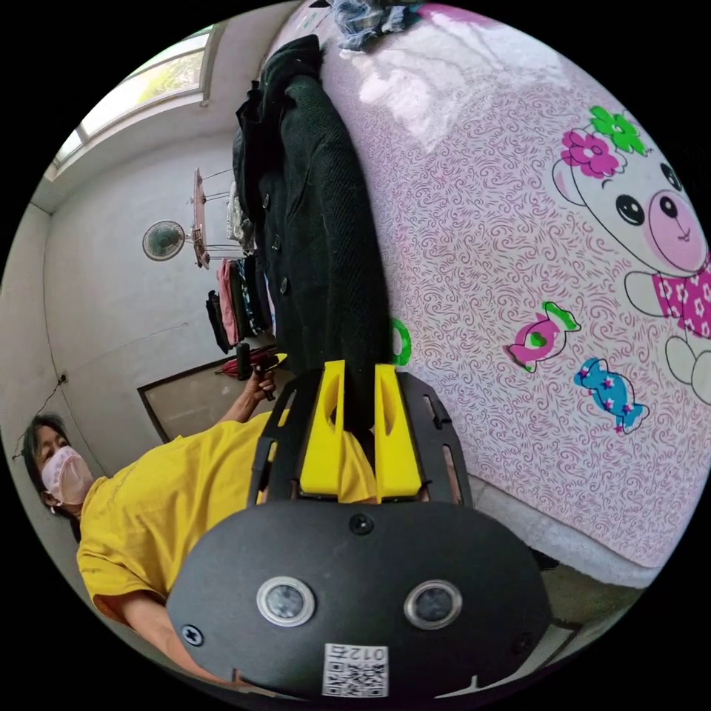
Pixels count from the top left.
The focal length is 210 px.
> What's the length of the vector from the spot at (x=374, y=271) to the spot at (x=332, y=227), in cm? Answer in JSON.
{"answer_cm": 6.3}
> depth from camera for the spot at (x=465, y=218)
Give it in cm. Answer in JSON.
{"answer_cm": 10.8}
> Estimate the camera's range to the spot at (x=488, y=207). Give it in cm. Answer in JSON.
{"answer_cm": 9.2}
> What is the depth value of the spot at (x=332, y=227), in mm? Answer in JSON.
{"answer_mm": 175}
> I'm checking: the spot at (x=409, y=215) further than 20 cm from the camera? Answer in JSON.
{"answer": false}
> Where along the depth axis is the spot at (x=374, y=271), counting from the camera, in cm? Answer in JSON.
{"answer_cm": 17.6}
